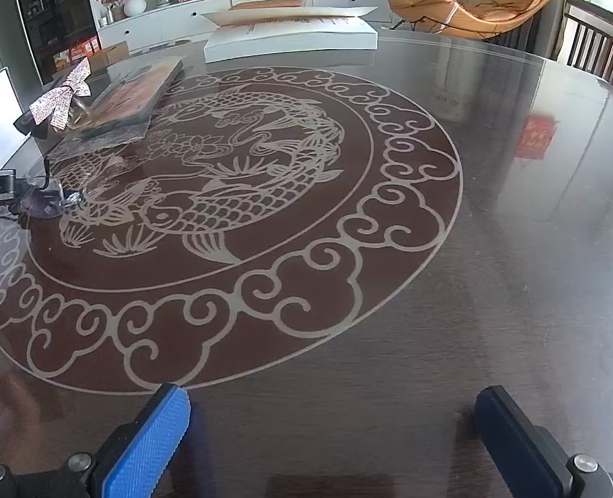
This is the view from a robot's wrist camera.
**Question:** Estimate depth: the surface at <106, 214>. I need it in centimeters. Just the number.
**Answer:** 19

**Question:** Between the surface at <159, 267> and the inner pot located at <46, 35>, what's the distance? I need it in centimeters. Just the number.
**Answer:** Not visible.

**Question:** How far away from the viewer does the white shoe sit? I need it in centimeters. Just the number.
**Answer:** No white shoe in this image.

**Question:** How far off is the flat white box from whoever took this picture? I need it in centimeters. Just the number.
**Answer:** 36

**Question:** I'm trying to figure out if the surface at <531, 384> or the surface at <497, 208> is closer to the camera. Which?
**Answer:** surface at <531, 384>

